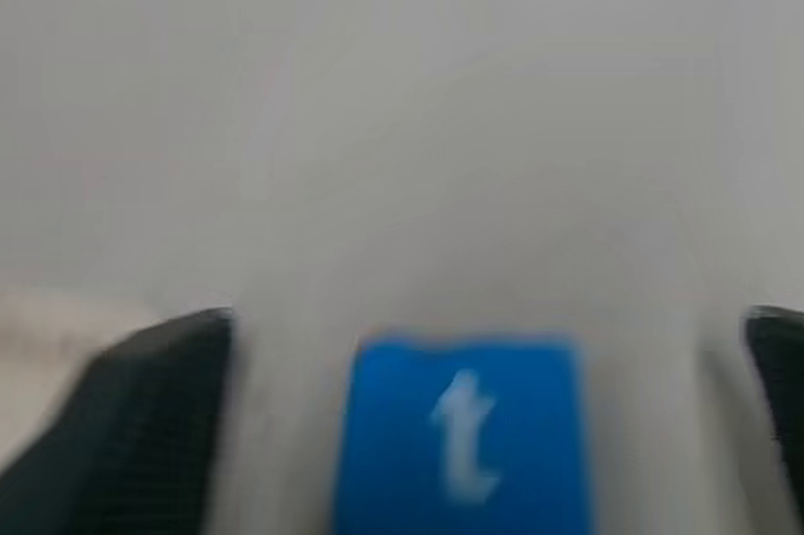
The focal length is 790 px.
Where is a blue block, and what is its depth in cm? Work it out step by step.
Pixel: (464, 468)
Edges: (341, 461), (587, 461)
Apparent size = 587 - 341 = 246 px
Actual size ≈ 2.9 cm
Depth = focal length · actual size / apparent size = 790 · 2.9 / 246 = 9.3 cm
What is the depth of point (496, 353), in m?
0.101
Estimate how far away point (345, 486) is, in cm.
9.0
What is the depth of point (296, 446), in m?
0.106
